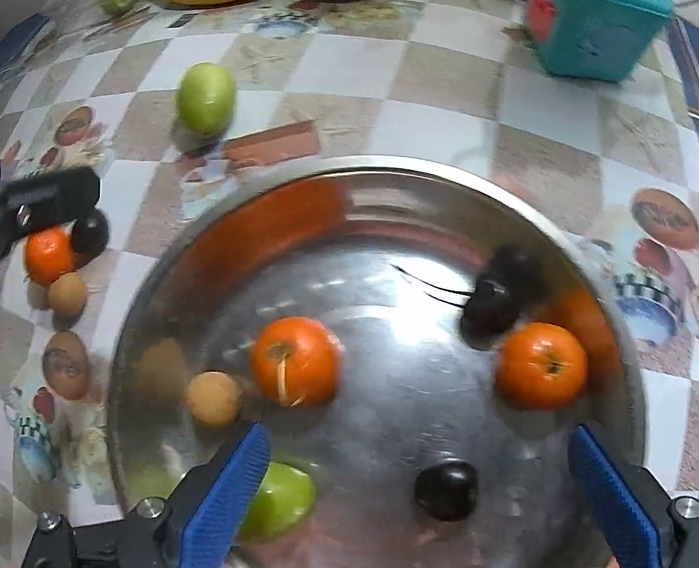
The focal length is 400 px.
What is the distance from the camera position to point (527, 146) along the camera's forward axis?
0.202 m

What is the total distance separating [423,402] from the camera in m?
0.171

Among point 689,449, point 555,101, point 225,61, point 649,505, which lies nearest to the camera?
point 649,505

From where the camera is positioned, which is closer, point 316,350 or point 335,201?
point 316,350

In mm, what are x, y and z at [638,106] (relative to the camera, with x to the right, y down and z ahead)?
(196, -133, 208)

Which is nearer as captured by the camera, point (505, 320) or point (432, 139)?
point (505, 320)

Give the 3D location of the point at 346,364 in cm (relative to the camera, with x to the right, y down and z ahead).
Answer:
(-0.2, 3.6, 18.0)

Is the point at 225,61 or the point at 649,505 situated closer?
the point at 649,505

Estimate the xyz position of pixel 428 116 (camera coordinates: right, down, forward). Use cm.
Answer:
(4.2, -9.8, 21.5)

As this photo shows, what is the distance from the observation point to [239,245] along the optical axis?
0.185 metres

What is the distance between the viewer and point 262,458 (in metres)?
0.107

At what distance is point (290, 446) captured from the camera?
0.561 ft

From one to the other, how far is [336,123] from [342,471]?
185 millimetres

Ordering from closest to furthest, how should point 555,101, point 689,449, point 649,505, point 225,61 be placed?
point 649,505 < point 689,449 < point 555,101 < point 225,61

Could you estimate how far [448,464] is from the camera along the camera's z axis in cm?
14.5

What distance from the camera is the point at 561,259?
152mm

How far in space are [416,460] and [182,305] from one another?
129 mm

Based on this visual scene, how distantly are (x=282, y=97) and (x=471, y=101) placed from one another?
117 millimetres

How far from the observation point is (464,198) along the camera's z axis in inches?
6.62

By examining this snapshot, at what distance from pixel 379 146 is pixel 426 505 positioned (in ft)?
0.590

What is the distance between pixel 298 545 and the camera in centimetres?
15.6

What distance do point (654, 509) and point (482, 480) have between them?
109mm

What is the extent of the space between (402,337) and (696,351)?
166mm
